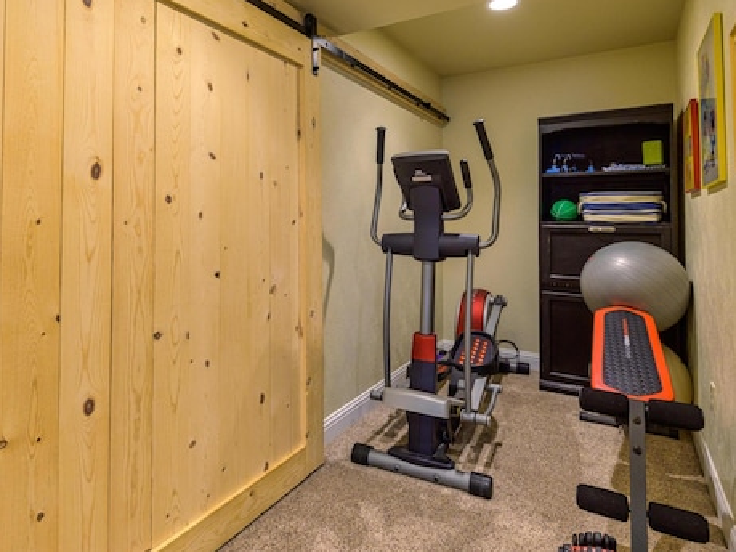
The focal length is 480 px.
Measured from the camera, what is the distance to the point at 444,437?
8.41ft

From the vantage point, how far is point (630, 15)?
3.05 meters

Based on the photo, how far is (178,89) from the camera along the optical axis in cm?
152

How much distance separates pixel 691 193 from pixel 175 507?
2935 mm

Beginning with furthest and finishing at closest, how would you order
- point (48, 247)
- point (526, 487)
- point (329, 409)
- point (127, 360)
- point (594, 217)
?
point (594, 217), point (329, 409), point (526, 487), point (127, 360), point (48, 247)

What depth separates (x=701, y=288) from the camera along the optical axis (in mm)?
2508

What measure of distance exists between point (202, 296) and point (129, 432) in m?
0.49

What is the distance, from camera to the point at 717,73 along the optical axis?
73.6 inches

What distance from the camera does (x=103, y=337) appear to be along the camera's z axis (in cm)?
134

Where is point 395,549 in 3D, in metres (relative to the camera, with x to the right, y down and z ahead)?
(0.09, 1.01, 1.83)

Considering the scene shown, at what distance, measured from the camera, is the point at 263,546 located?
1820mm

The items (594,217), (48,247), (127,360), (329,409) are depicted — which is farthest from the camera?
(594,217)

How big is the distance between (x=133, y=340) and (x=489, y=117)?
3.54 metres

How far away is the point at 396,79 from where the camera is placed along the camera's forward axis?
3.29 meters

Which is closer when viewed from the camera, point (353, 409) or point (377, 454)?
point (377, 454)

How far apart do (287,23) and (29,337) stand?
163 cm

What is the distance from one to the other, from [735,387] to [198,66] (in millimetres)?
2216

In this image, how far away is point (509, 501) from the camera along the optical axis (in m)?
2.18

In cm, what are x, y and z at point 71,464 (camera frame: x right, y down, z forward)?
(-82, 52, 128)

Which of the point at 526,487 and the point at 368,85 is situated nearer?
the point at 526,487

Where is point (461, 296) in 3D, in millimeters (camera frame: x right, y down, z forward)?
(792, 165, 4221)

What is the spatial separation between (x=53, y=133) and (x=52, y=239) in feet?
0.92

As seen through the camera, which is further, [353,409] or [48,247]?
[353,409]
